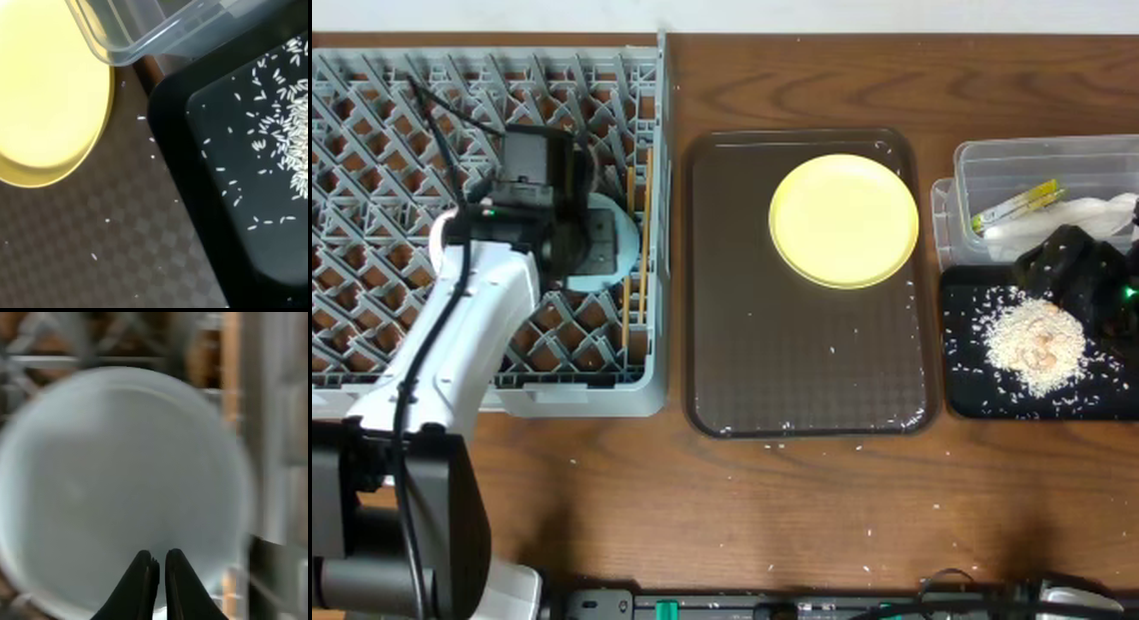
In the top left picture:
How far off is pixel (123, 265) from whoever took this picture in cm? Return JSON.
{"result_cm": 33.4}
The black tray seen at (283, 265) or pixel (58, 250): which one is farther away from the camera? Return JSON.
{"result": "pixel (58, 250)"}
Report the depth value at the brown tray seen at (75, 265). In cm, please. Return JSON.
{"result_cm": 36.0}
